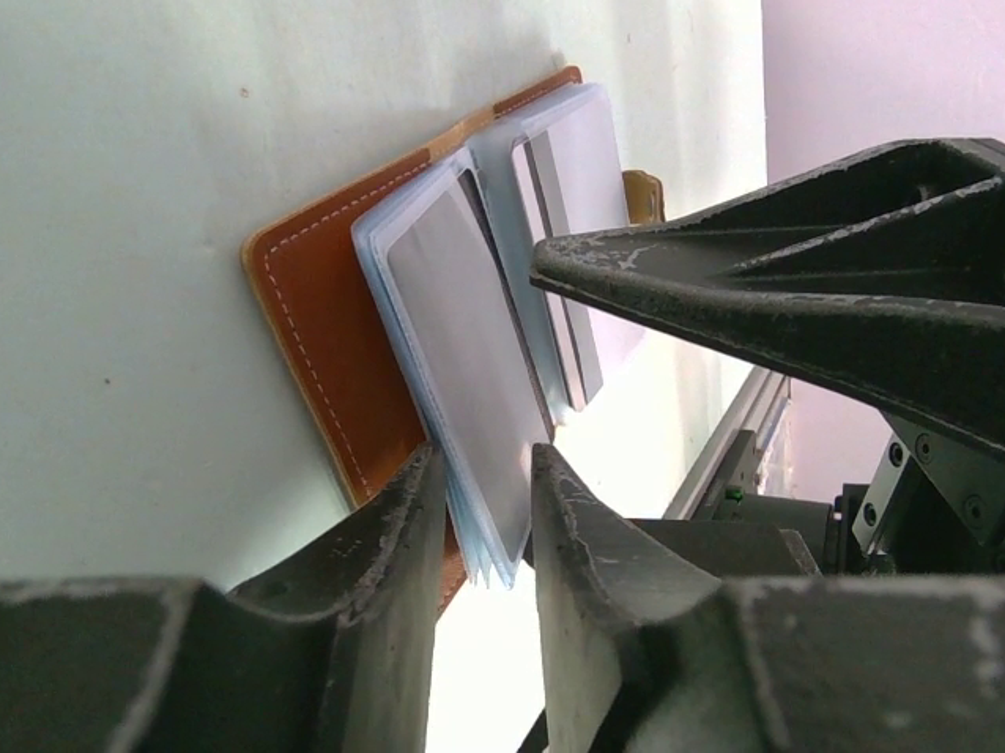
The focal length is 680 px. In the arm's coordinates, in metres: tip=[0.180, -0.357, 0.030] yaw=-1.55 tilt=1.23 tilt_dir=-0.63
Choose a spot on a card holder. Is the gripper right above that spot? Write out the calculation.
Card holder: pixel (309, 312)
Where the gripper would land: (397, 450)
Gap right in the picture ≈ -0.030 m
Gap up in the picture ≈ 0.031 m
Picture right, in the arm's axes = (cos(yaw), sin(yaw)) = (cos(-1.55), sin(-1.55)) = (0.021, -1.000)
Picture up, in the arm's axes = (-sin(yaw), cos(yaw)) = (1.000, 0.021)
Move = gap right × picture right + gap up × picture up = -0.030 × (0.021, -1.000) + 0.031 × (1.000, 0.021) = (0.030, 0.031) m
Target = tip + move = (0.180, -0.357) + (0.030, 0.031) = (0.210, -0.326) m
Length of the move = √(0.030² + 0.031²) = 0.043 m
Lined up (within 0.02 m)? 0.043 ≥ 0.02, so no
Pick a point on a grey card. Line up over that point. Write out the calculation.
Grey card: pixel (468, 344)
Where the gripper would land: (397, 450)
Gap right in the picture ≈ 0.012 m
Gap up in the picture ≈ 0.025 m
Picture right, in the arm's axes = (cos(yaw), sin(yaw)) = (cos(-1.55), sin(-1.55)) = (0.021, -1.000)
Picture up, in the arm's axes = (-sin(yaw), cos(yaw)) = (1.000, 0.021)
Move = gap right × picture right + gap up × picture up = 0.012 × (0.021, -1.000) + 0.025 × (1.000, 0.021) = (0.025, -0.011) m
Target = tip + move = (0.180, -0.357) + (0.025, -0.011) = (0.205, -0.368) m
Length of the move = √(0.025² + (-0.011)²) = 0.027 m
Already lined up (within 0.02 m)? 0.027 ≥ 0.02, so no
